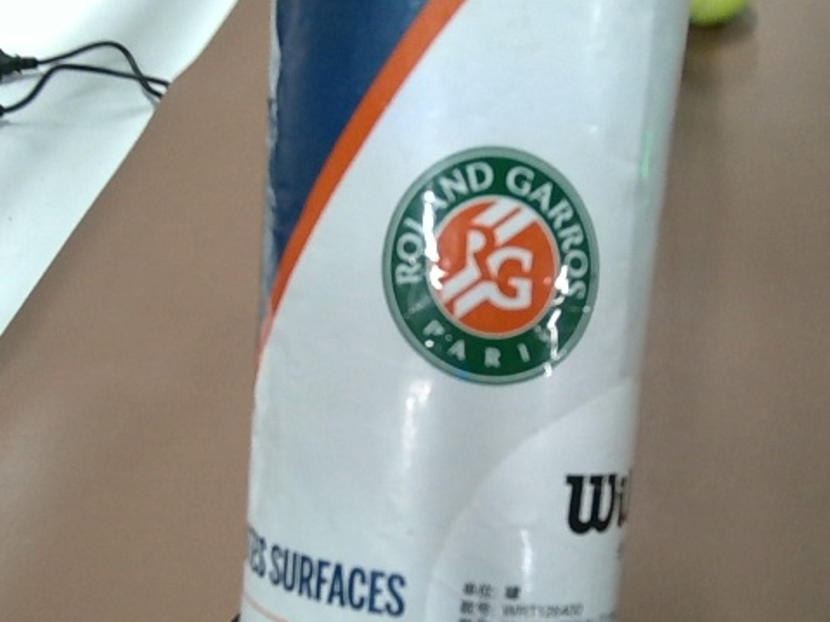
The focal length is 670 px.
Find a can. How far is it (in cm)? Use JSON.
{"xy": [472, 118], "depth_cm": 8.7}
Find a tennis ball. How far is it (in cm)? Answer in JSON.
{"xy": [707, 0], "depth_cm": 50.3}
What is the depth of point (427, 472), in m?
0.093
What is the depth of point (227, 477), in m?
0.397
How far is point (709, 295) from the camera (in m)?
0.413
